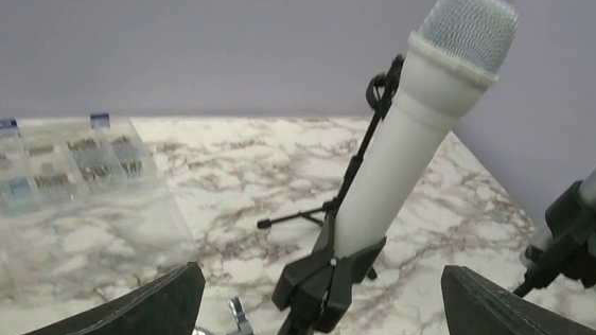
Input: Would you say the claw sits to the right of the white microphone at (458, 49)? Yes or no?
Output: No
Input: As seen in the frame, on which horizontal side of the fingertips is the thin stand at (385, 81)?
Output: Right
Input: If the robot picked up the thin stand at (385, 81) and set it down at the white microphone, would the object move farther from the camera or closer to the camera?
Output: Closer
